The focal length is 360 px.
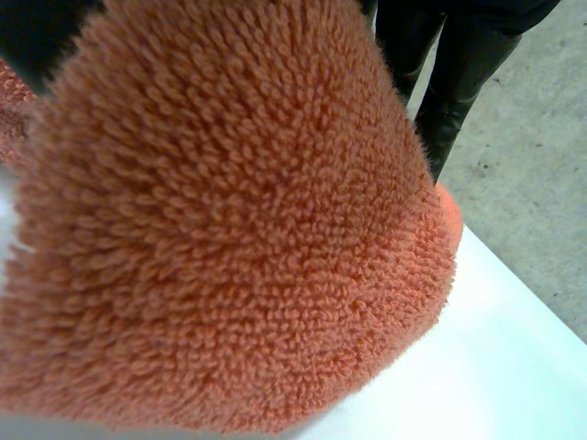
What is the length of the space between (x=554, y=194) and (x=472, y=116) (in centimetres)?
15.0

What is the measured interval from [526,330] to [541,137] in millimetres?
276

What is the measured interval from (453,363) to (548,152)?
402 millimetres

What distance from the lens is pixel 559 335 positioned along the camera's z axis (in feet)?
1.344

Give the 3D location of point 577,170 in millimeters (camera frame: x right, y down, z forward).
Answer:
(367, -60, 457)

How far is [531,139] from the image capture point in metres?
0.480

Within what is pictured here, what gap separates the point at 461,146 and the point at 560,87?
0.133m

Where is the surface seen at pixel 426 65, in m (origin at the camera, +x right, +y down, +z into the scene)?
(0.206, -0.228, 0.541)

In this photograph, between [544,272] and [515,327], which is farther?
[544,272]

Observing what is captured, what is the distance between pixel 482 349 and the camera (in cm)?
24.1

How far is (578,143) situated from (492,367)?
14.73 inches

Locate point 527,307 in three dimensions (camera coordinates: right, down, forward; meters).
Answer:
(0.272, 0.104, 0.409)

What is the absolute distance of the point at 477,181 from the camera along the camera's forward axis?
0.521 m

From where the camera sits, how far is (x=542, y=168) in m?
0.476

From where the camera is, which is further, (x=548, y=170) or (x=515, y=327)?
(x=548, y=170)

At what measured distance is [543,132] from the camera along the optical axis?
472mm

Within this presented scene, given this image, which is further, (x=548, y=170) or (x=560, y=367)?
(x=548, y=170)

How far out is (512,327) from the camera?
0.315 metres

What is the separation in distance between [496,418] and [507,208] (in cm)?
38.8

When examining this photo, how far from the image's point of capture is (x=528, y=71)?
18.67 inches

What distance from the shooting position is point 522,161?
0.488 meters
